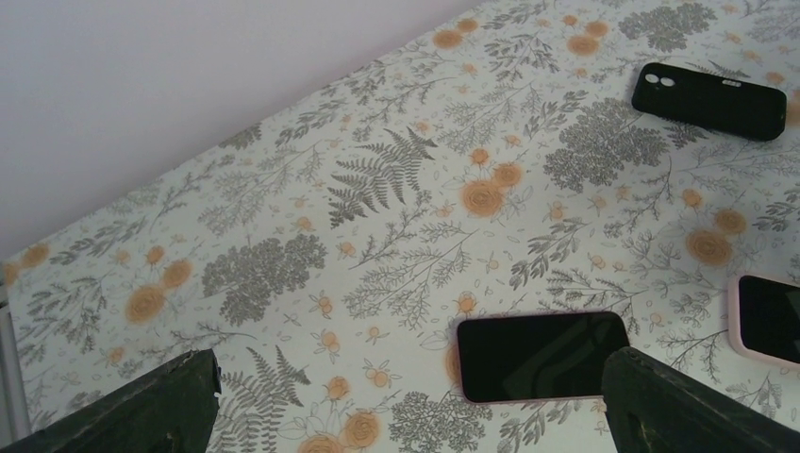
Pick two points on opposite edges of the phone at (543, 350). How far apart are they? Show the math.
True size ≈ 6.8 cm
Edge pixels: (541, 316), (546, 398)
Size in pixels = √((546 - 541)² + (398 - 316)²) = 82 px
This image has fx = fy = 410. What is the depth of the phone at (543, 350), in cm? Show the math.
Distance = focal length × true size / size in pixels = 410 × 6.8 / 82 = 34.0 cm
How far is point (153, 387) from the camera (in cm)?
7.3
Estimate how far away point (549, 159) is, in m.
0.454
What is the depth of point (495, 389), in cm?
33.7
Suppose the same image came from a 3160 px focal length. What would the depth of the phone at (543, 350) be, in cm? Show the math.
Distance = focal length × true size / size in pixels = 3160 × 6.8 / 82 = 262.0 cm
